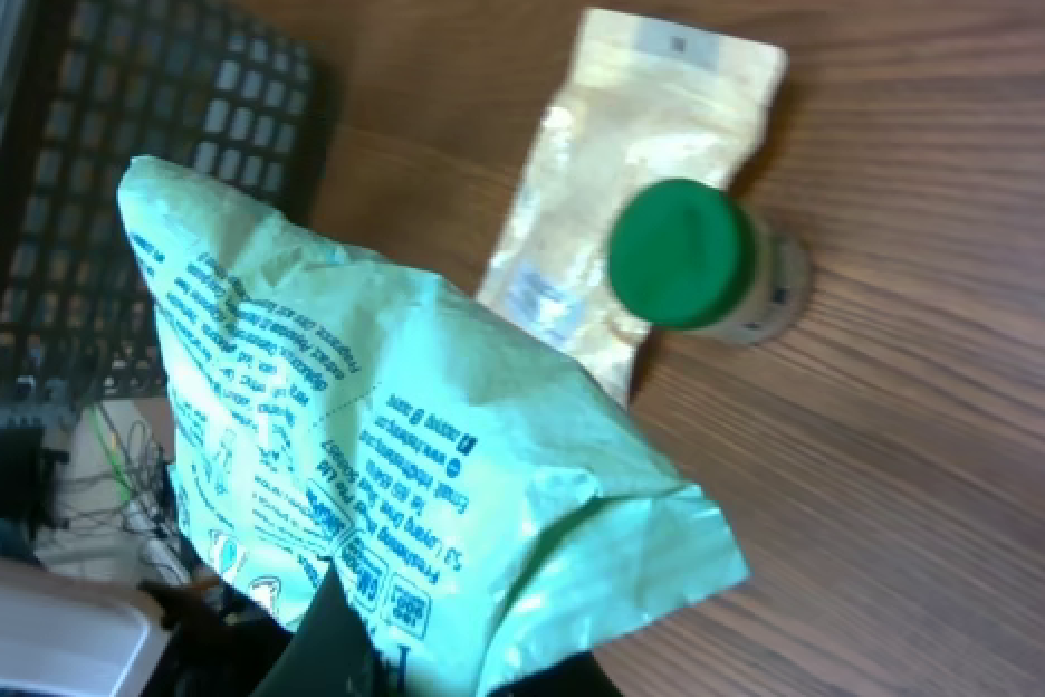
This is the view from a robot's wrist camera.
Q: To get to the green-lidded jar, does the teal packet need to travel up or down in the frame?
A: up
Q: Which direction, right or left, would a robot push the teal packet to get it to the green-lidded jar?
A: right
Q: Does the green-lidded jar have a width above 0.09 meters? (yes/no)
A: no
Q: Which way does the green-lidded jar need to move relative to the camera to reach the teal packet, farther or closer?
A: closer
